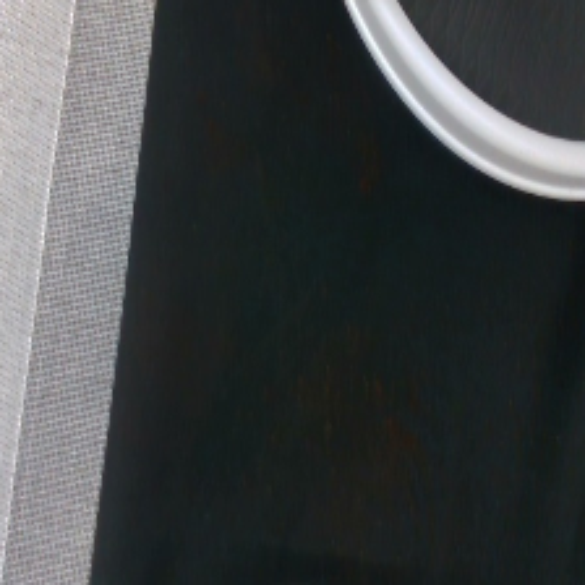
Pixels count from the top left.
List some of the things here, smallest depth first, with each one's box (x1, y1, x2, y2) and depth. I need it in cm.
1. gray woven fabric: [0, 0, 154, 585]; 34.2 cm
2. white oval frame: [345, 0, 585, 201]; 34.5 cm

